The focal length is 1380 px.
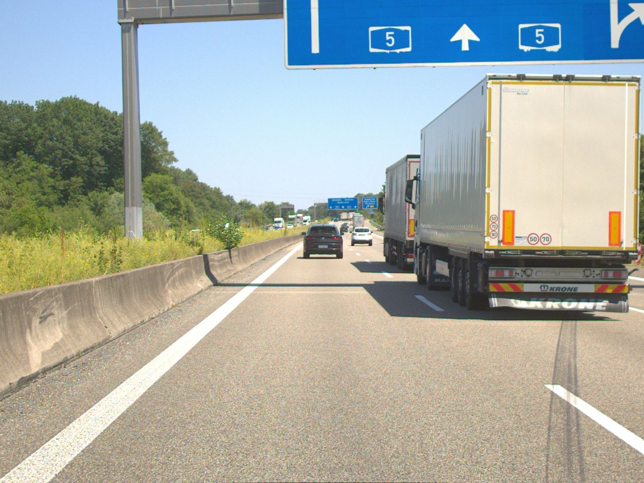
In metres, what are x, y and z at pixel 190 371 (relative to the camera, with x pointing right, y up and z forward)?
(-1.37, -1.35, 14.46)

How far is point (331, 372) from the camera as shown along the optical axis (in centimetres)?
1451

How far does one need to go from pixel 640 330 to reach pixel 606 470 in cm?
1229

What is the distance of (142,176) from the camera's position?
115 feet

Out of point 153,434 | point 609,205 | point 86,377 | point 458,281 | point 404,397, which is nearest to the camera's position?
point 153,434

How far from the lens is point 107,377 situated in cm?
1389

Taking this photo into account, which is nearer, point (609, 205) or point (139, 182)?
point (609, 205)

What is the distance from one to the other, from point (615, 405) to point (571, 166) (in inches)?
391

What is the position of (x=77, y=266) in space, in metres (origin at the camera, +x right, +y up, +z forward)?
(-3.09, -0.31, 17.41)

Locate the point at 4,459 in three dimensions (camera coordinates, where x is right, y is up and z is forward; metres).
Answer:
(-2.07, -1.41, 9.00)

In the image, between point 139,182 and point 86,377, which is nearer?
point 86,377

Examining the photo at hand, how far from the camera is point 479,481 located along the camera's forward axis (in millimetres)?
8484

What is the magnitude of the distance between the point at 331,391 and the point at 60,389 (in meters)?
2.50

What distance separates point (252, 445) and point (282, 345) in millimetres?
7843

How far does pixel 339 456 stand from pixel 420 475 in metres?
0.88

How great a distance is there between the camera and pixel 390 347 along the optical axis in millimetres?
17565

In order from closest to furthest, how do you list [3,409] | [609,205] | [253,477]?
[253,477] < [3,409] < [609,205]

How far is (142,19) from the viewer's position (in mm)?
35029

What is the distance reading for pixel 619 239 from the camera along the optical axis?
21.5 meters

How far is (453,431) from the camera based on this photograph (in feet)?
34.1

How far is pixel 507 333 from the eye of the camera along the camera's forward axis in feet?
65.2

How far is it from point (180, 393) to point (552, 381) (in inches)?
150

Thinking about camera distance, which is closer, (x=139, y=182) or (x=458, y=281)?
(x=458, y=281)
